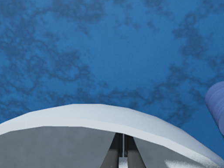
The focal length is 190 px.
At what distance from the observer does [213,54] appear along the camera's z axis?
96 mm

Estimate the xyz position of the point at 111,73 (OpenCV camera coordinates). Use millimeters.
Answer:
(0, -6, 111)

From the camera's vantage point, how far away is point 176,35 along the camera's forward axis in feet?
0.316

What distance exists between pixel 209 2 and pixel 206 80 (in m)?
0.040

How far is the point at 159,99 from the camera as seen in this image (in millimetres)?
112

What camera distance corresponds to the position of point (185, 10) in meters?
0.091

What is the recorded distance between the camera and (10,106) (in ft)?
0.443

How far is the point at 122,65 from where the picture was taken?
0.355ft

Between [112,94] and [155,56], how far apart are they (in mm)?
35

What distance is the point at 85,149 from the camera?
133mm

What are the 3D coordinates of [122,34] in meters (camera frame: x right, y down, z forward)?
(0.006, -0.027, 0.101)

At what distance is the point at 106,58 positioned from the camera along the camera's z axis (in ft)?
0.355

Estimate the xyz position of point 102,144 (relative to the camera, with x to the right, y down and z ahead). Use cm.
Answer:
(-0.7, 4.1, 12.8)

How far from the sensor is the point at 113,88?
0.115 meters
